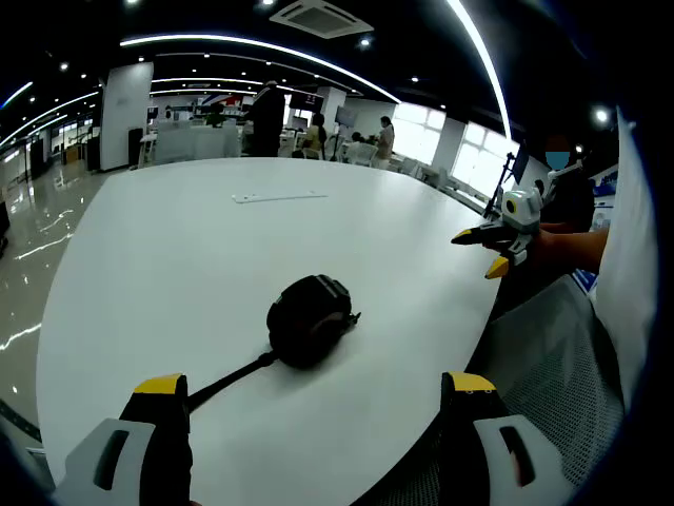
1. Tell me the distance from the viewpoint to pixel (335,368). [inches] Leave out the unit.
9.0
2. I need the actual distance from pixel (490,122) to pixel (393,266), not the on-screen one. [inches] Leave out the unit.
226.0
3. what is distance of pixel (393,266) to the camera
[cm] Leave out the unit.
42.2
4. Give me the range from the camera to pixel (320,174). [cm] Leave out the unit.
90.6
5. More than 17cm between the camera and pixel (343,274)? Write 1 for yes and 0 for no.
1
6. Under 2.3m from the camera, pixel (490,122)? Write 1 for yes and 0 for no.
0
